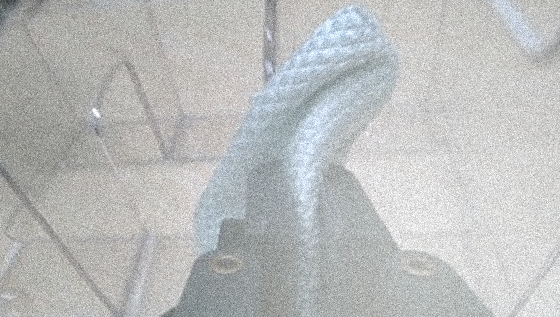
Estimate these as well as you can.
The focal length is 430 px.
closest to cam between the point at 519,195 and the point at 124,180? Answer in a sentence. The point at 519,195 is in front.
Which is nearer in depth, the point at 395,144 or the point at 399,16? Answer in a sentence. The nearer one is the point at 395,144.
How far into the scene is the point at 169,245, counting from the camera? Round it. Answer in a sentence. It's about 0.22 m away.
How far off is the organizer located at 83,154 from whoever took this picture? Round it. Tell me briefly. Looks like 0.28 m.
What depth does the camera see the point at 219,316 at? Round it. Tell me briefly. Roughly 0.05 m from the viewpoint.
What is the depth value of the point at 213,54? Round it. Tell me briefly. Depth: 0.35 m.
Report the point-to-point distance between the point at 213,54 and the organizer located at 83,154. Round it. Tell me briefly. Around 0.13 m.
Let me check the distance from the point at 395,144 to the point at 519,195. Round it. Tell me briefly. About 0.07 m apart.
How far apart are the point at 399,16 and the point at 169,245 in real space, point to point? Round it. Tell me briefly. roughly 0.26 m
